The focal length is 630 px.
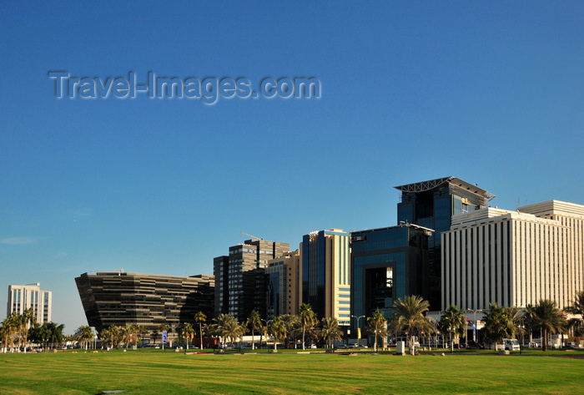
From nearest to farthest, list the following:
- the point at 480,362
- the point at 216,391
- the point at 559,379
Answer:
the point at 216,391, the point at 559,379, the point at 480,362

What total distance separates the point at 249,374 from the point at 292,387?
1357 cm

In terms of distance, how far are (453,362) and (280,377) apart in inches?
1208

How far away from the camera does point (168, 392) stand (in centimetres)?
3922

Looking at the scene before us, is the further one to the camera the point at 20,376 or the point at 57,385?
the point at 20,376

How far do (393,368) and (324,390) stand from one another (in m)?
25.2

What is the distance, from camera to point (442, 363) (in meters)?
73.3

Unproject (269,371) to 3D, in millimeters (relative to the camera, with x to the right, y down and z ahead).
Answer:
(-2182, 16507, 60344)

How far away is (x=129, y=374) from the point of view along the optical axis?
56406mm

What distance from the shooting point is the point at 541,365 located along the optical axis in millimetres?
68500

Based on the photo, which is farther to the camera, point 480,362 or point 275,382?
point 480,362

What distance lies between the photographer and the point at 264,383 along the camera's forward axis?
149ft

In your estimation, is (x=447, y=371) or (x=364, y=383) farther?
(x=447, y=371)

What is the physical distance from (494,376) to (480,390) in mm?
11147

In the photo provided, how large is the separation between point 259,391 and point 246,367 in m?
27.6

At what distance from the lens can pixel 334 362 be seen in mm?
77188

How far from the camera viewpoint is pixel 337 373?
5591 cm

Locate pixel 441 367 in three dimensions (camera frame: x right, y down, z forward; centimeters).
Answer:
(1557, 1760, 6594)

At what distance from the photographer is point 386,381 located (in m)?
47.9

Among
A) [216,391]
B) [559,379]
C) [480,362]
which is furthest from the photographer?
[480,362]

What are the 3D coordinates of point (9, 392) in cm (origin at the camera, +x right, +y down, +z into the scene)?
(-1827, 1263, 4103)

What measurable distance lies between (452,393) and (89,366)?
48.8m

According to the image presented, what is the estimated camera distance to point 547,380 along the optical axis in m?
49.2
